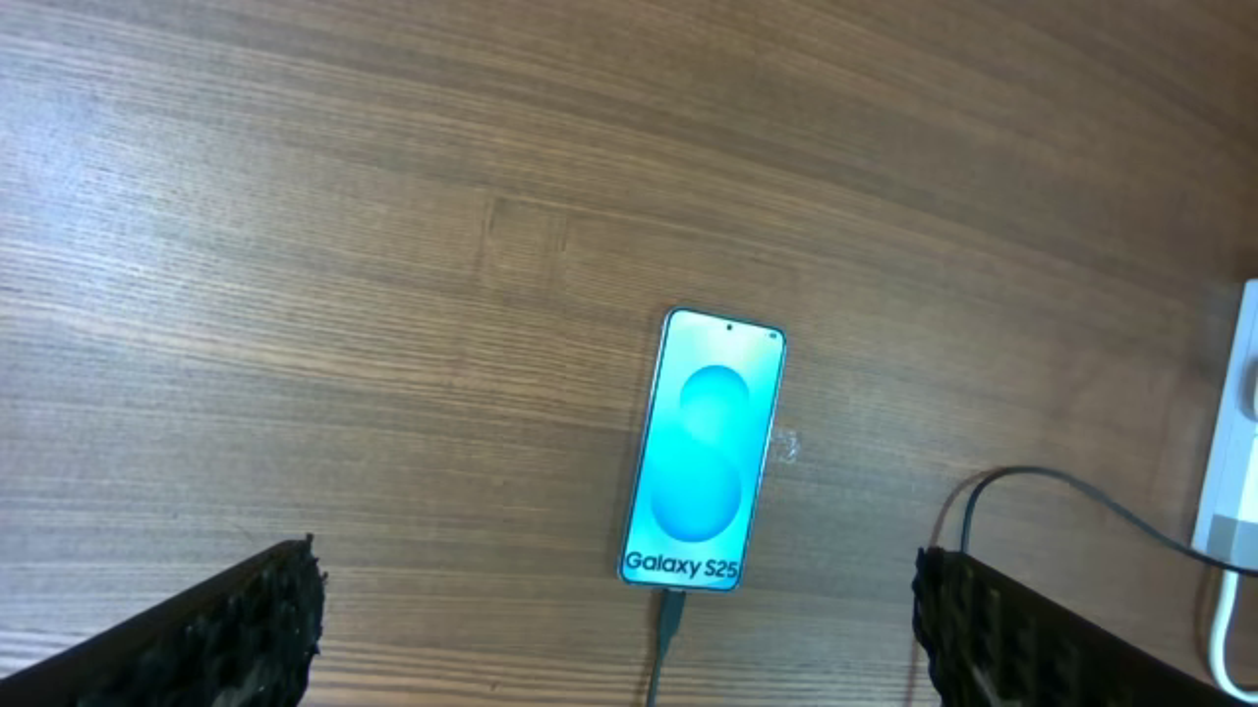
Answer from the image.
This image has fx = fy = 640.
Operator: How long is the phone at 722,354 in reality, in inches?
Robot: Looks like 5.7 in.
